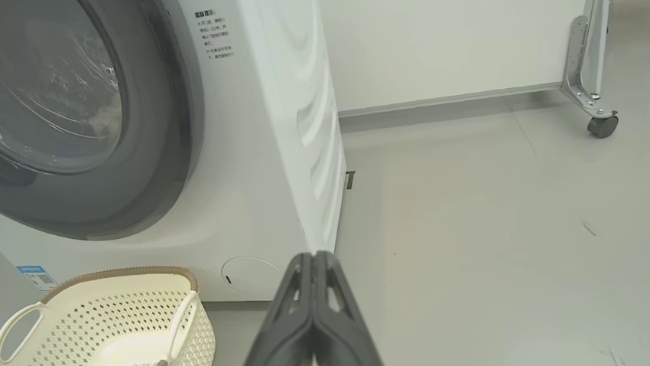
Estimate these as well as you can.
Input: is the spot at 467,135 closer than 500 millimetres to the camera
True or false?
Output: false
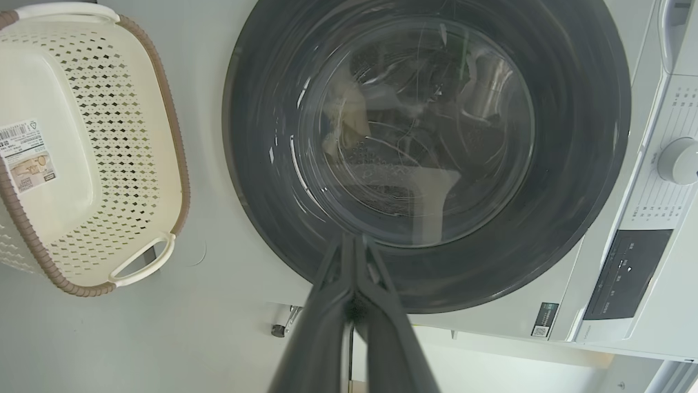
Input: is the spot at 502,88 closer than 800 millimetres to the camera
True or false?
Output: true
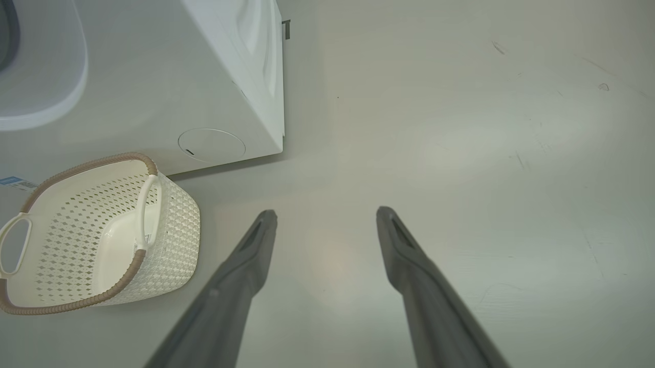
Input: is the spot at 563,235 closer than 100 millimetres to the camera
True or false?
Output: false
